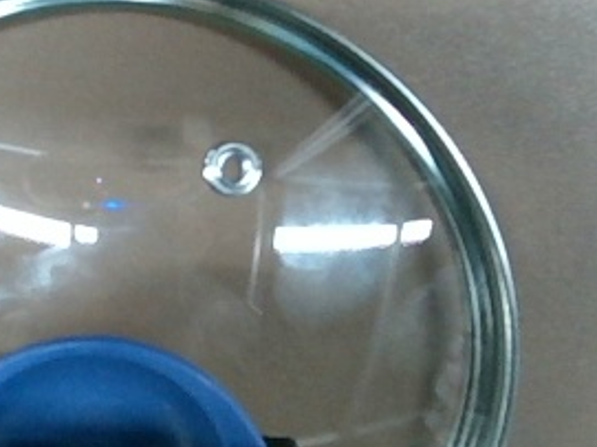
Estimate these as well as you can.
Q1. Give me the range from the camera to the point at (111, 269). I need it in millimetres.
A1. About 185 millimetres.

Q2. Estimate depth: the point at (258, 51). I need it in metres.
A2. About 0.178 metres.

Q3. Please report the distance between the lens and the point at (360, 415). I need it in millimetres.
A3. About 205 millimetres.

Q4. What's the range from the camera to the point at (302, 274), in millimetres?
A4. About 193 millimetres.

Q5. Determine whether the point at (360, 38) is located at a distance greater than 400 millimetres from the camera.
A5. No.

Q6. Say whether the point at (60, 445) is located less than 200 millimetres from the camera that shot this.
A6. Yes.

